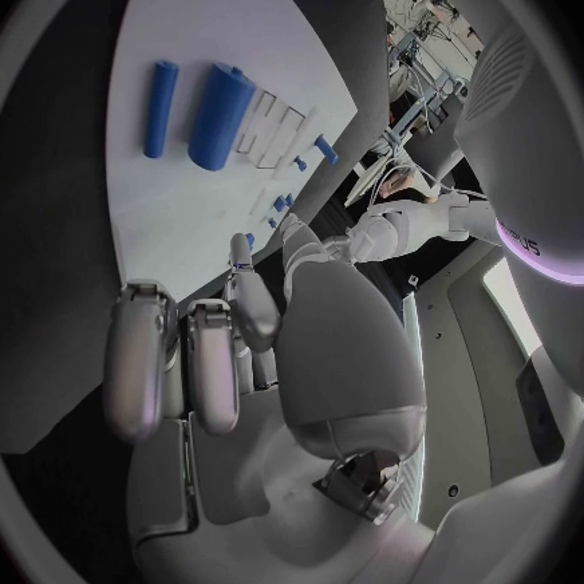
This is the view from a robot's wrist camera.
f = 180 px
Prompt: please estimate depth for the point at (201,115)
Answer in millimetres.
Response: 91 mm

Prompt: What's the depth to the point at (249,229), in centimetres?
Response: 34.7 cm

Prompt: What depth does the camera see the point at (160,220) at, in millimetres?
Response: 144 mm

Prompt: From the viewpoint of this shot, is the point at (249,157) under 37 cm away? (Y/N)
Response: Y

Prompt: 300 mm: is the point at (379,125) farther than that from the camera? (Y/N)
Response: Y

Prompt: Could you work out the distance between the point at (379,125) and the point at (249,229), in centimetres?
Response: 52.2 cm

